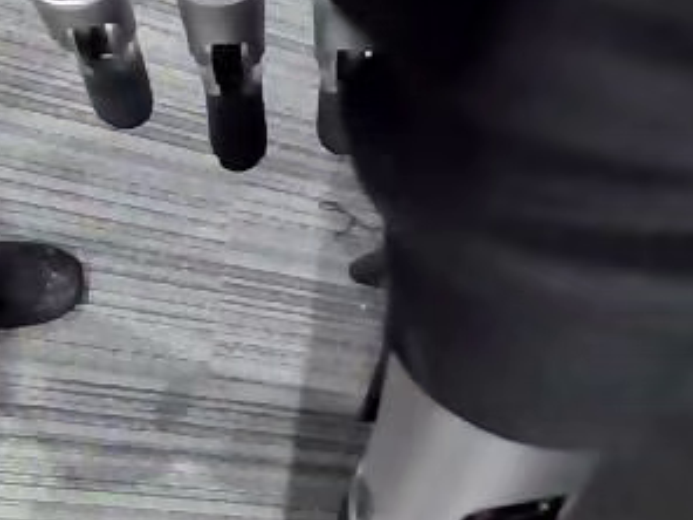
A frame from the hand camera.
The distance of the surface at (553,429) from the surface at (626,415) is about 0.01 m.
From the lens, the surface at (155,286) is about 0.60 m away.
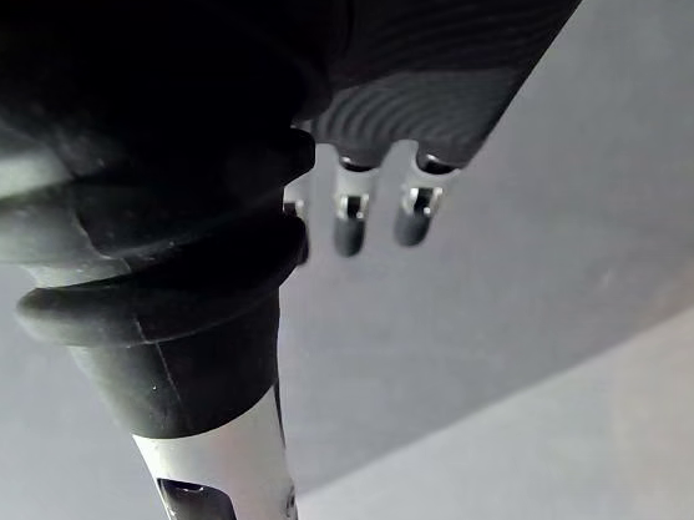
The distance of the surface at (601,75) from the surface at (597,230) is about 0.24 m.
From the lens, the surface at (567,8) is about 0.07 m away.
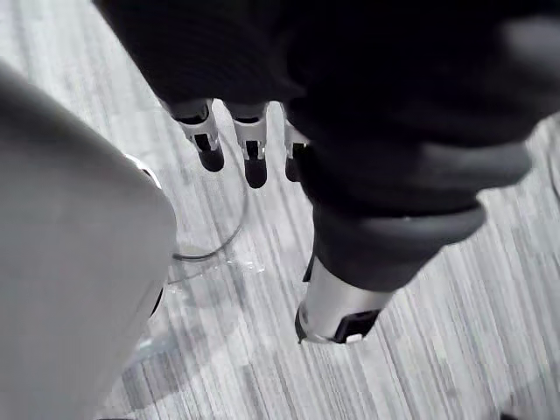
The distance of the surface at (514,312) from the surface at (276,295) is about 0.79 m.
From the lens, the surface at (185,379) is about 0.60 m away.
